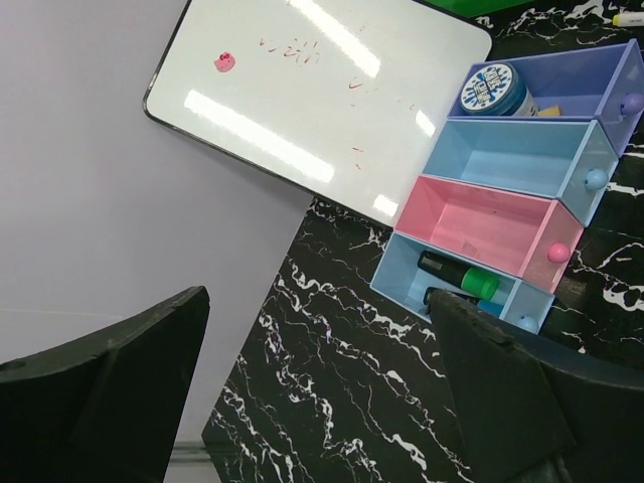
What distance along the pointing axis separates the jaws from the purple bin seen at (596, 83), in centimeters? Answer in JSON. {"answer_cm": 30.3}
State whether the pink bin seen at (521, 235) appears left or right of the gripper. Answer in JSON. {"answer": "right"}
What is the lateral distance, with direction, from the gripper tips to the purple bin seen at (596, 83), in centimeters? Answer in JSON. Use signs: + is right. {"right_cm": 27.8}
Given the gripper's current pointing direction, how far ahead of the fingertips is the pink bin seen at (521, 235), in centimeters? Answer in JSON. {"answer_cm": 20.1}
